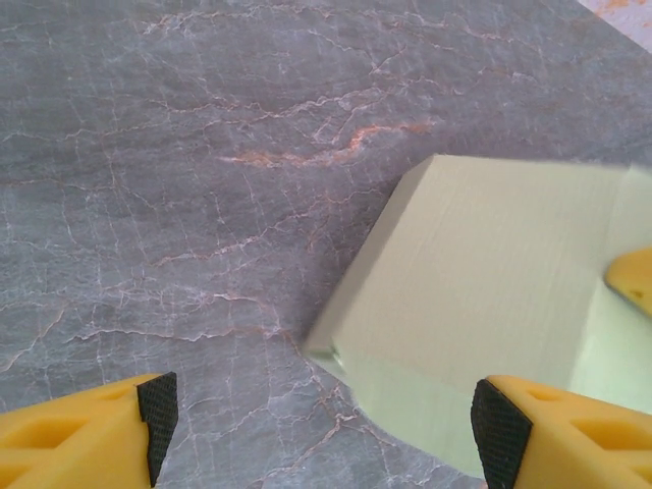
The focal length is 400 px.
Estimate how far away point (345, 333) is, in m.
0.197
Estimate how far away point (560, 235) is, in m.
0.189
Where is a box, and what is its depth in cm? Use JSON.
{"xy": [489, 295], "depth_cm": 18.3}
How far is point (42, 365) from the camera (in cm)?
17.5
